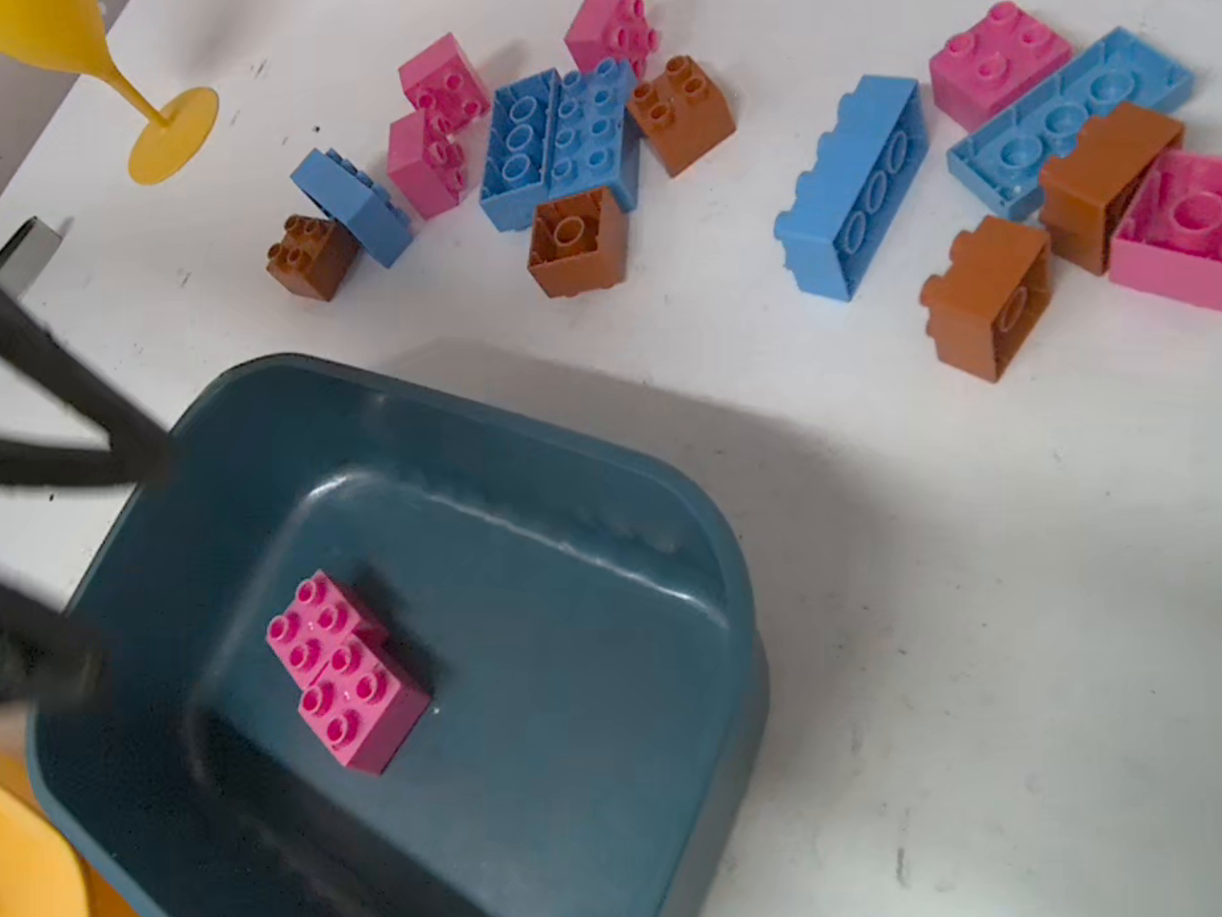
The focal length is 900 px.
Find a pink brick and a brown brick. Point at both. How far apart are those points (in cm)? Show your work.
Pink brick: at (1201, 216), depth: about 25.1 cm
Brown brick: at (1095, 178), depth: about 25.3 cm
Gap across the image: about 3.1 cm
Depth gap = 25.3 - 25.1 = 0.2 cm
Distance = sqrt(gap across the image^2 + depth gap^2) = sqrt(3.1^2 + 0.2^2) = 3.1 cm
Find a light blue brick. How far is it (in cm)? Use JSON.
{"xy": [839, 216], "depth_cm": 28.6}
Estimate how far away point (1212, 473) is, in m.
0.238
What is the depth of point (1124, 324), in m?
0.264
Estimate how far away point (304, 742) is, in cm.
33.1
